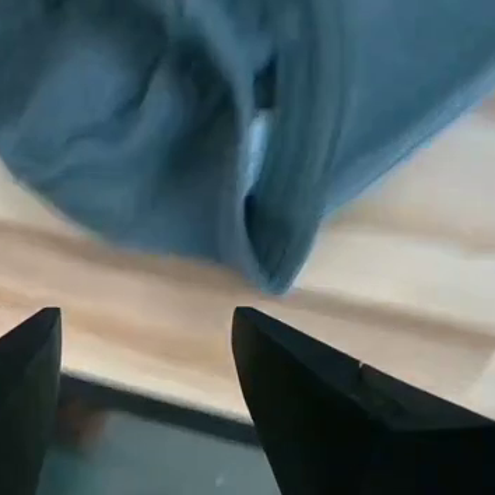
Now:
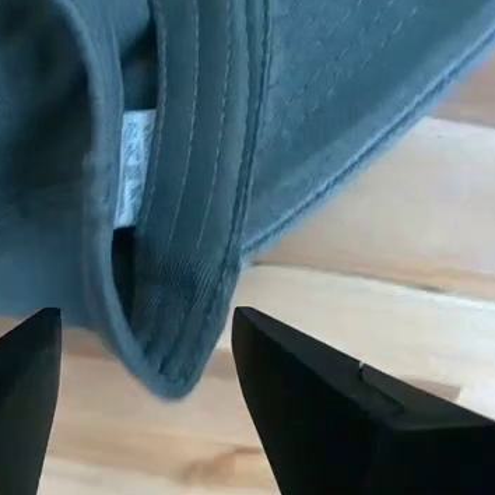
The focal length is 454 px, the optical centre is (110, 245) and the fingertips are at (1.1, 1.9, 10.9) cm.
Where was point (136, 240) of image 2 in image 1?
[256, 201]
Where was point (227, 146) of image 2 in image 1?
[319, 137]
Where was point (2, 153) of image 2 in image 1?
[168, 144]
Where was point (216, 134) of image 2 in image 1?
[312, 130]
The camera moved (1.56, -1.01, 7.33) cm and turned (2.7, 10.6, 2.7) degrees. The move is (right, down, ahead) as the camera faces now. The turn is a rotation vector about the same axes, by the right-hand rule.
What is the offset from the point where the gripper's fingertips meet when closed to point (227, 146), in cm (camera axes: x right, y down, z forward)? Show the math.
In image 1: (319, 137)
Lens distortion: small, but there's too little parallax to triangulate reliably
Estimated depth ≈ 11.4 cm
Right of the camera = (x - centre x) · depth / focal length = (227 - 110) · 11.4 / 454 = 2.9 cm
Down from the camera = (y - centre y) · depth / focal length = (146 - 245) · 11.4 / 454 = -2.5 cm
Offset = (right, down, depth) - fingertips = (2.9, -2.5, 11.4) - (1.1, 1.9, 10.9) = (1.8, -4.4, 0.5) cm
Would closing now pinch that exact spot? no
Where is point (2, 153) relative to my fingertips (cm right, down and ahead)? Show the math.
In image 1: (168, 144)
Lens distortion: small
Without the rotation = (168, 144) rotated by (-2.7, -10.6, -2.7) degrees = (79, 166)
Parallax in x = 79 - 2 = 77 px
Pixels from centre = 79 - 110 = -31 px
Depth = (focal length · move right - pixels from centre · move ahead) / parallax = (454 · 1.56 - (-31) · 7.33) / 77 = (708.24 - (-227.23)) / 77 = 935.47 / 77 = 12.1 cm
Right of the camera = (x - centre x) · depth / focal length = (2 - 110) · 12.1 / 454 = -2.9 cm
Down from the camera = (y - centre y) · depth / focal length = (153 - 245) · 12.1 / 454 = -2.5 cm
Offset = (right, down, depth) - fingertips = (-2.9, -2.5, 12.1) - (1.1, 1.9, 10.9) = (-4.0, -4.4, 1.2) cm
Would closing now pinch that exact spot? no
